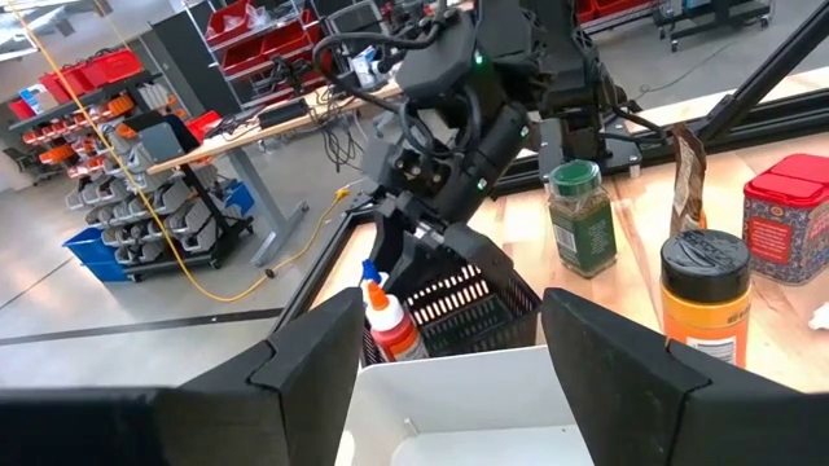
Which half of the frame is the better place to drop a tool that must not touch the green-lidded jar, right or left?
left
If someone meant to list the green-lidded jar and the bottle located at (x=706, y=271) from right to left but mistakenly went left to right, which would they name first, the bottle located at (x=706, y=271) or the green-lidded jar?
the green-lidded jar
